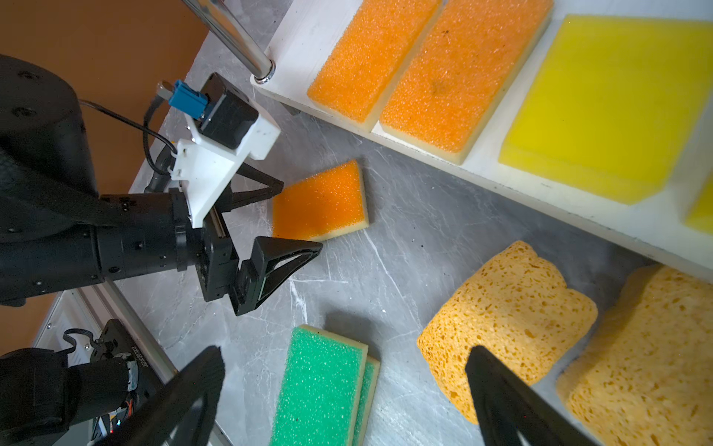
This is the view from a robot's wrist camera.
[request] Is the list [the orange-topped sponge seen at 318,208, the yellow sponge seen at 635,387] already sorted by image x from smallest to largest, with x growing rightward?
[reply] yes
[request] From the viewpoint of someone looking back toward the camera, is the orange-topped sponge seen at 318,208 left of the yellow sponge seen at 635,387?
[reply] no
[request] If the photo were rotated 90 degrees clockwise, which would be further right: the yellow sponge seen at 635,387 or the orange sponge seen at 352,86?
[reply] the orange sponge
